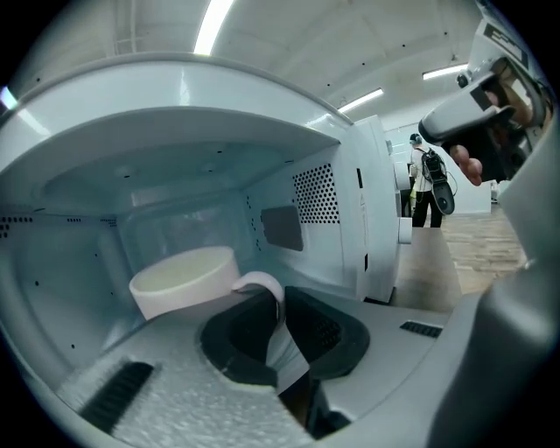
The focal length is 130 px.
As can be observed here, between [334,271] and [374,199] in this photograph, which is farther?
[334,271]

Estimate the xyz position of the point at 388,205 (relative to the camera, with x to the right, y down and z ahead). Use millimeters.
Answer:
(121, -19, 123)

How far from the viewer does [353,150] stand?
4.93 inches

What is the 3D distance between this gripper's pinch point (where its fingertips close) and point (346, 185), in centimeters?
10.8

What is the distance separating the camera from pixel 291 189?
18.3cm

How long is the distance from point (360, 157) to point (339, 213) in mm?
70

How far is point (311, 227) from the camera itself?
172 millimetres

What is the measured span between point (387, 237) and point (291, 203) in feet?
0.432

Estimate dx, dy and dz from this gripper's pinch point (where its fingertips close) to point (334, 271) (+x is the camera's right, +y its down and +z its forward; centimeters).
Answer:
(6.5, 1.2, 5.3)

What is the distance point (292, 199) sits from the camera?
187 millimetres

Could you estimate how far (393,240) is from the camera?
127mm

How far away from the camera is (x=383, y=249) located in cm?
13.6

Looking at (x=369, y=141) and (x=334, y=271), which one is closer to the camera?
(x=369, y=141)

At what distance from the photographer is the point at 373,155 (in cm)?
12.0

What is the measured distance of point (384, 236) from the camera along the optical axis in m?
0.132

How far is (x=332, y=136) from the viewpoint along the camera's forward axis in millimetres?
106

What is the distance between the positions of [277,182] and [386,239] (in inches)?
6.66

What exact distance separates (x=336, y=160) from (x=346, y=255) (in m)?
0.107

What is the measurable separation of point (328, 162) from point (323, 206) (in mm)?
49

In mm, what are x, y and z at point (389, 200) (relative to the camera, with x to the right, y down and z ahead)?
(122, -24, 121)

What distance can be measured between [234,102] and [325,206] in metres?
0.131

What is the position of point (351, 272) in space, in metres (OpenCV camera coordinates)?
(0.087, 0.061, 0.144)
